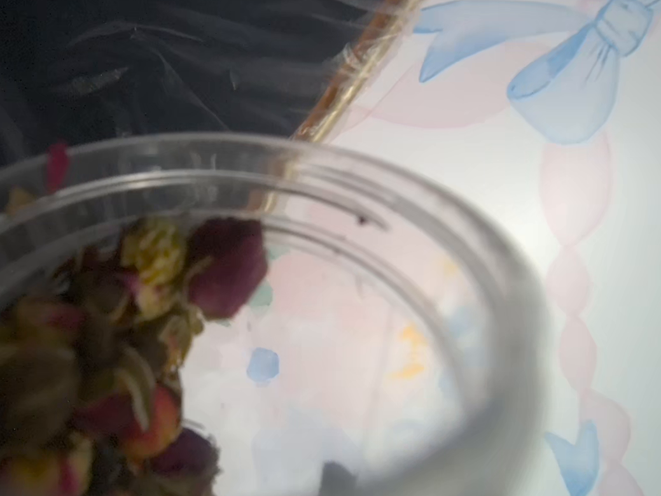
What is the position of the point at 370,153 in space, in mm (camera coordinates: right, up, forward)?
(24, 64, 325)

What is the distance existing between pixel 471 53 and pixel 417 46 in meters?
0.034

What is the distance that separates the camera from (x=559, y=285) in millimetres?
344

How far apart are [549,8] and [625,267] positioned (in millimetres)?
164

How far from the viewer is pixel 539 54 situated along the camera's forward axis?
318 millimetres

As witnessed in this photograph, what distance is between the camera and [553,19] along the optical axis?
0.315 meters

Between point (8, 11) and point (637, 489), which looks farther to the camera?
point (637, 489)

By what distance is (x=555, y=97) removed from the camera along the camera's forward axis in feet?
1.062

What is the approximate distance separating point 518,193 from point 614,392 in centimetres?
14.3

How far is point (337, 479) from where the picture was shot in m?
0.380

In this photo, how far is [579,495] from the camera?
36.9 cm

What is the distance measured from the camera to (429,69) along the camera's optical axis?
0.317 metres

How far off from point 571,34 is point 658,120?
7.3 centimetres

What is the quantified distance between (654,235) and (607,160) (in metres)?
0.054

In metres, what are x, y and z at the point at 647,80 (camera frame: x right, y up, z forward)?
(0.186, 0.097, 0.325)

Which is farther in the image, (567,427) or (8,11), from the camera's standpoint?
(567,427)

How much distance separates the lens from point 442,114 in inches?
12.69

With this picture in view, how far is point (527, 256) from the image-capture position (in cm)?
34.2

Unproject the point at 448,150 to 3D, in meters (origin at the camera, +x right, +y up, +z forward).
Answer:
(0.076, 0.063, 0.327)

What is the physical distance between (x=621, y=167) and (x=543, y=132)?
0.050 m
